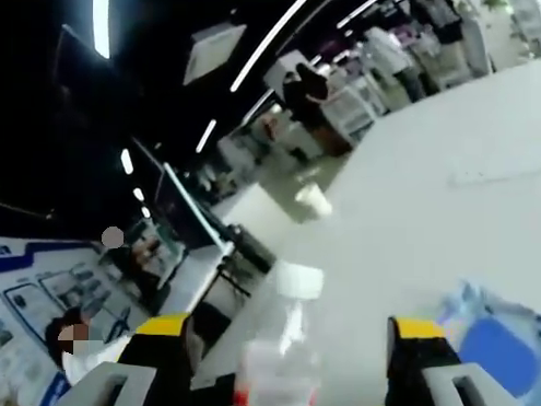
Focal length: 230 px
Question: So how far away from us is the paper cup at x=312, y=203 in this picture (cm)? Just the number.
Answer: 63.6

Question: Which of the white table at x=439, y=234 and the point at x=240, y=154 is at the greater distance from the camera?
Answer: point at x=240, y=154

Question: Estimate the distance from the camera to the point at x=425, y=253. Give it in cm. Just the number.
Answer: 29.0

